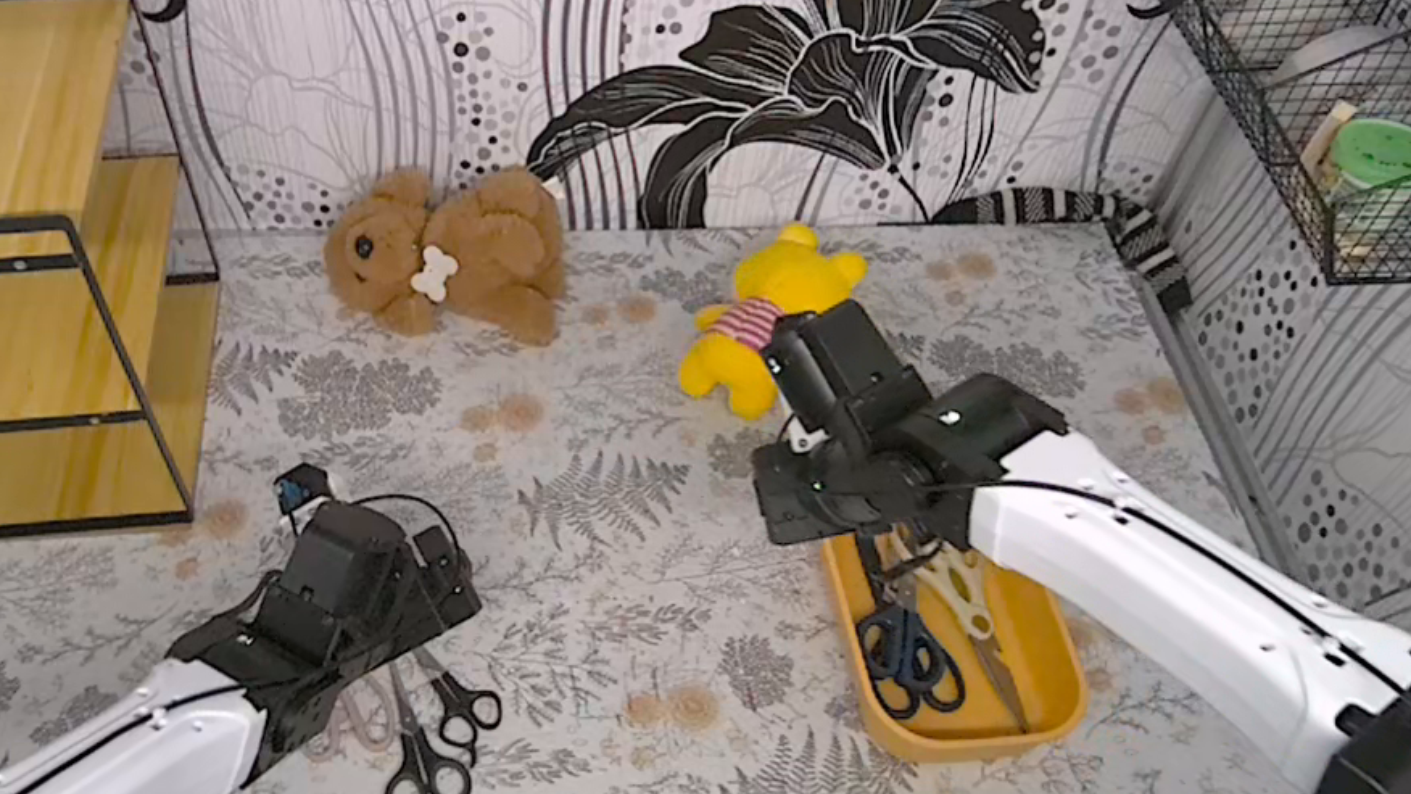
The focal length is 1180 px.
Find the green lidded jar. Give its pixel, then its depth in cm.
(1373, 152), 81.2 cm
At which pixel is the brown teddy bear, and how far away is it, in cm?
(490, 260), 108.0 cm
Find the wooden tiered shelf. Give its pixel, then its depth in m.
(12, 157), 0.808 m
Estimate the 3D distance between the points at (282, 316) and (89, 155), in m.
0.377
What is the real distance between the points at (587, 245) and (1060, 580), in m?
0.747
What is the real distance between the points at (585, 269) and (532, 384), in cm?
15.6
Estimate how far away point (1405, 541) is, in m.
0.923
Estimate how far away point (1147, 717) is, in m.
0.905
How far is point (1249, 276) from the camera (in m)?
1.125
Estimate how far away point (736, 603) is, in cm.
96.8
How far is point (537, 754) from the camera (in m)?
0.890
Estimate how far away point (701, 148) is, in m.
1.198
